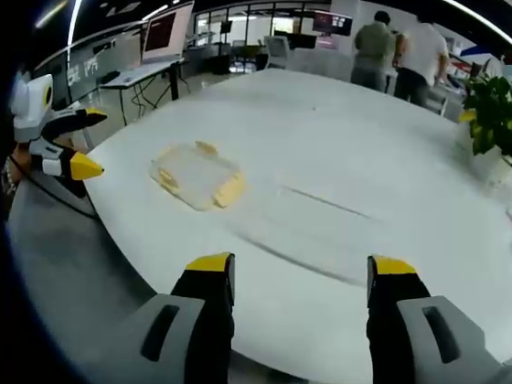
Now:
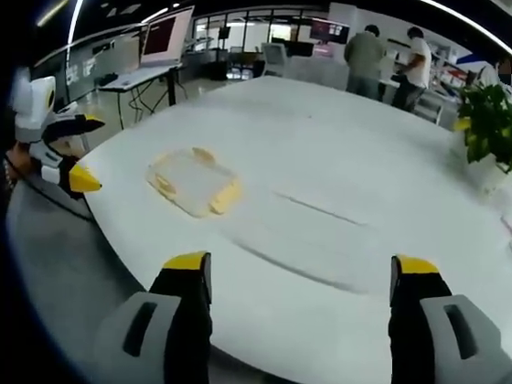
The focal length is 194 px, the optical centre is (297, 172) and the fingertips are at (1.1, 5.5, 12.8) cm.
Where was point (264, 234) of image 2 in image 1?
[269, 227]
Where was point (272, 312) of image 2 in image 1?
[277, 306]
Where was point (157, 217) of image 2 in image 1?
[161, 211]
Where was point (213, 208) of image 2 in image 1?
[216, 201]
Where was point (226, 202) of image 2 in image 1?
[229, 195]
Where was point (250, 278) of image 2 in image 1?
[256, 272]
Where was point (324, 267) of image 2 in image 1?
[329, 260]
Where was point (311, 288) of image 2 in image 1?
[316, 281]
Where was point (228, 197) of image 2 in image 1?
[231, 191]
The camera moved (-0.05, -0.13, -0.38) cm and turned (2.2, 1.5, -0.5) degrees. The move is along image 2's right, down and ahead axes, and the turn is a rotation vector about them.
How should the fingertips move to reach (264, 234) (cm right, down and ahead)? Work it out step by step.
In image 1: (269, 227)
Lens distortion: small
With the camera's turn undone = (269, 227) rotated by (-2.2, -1.5, 0.5) degrees = (263, 235)
Parallax in x = 263 - 264 = -1 px, too small to triangulate
Estimated depth: about 24.5 cm
Right of the camera: about -4.3 cm
Down from the camera: about 8.2 cm
Offset = (right, down, depth) - fingertips = (-4.3, 8.2, 24.5) - (1.1, 5.5, 12.8) = (-5.4, 2.7, 11.7) cm
If I closed now, would that point be between the fingertips? no
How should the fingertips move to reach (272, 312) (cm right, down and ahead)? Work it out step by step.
In image 1: (277, 306)
Lens distortion: too large to triangulate
Estimated depth: about 16.4 cm
Right of the camera: about -2.7 cm
Down from the camera: about 14.7 cm
Offset = (right, down, depth) - fingertips = (-2.7, 14.7, 16.4) - (1.1, 5.5, 12.8) = (-3.8, 9.2, 3.6) cm
If I closed now, would that point be between the fingertips? no
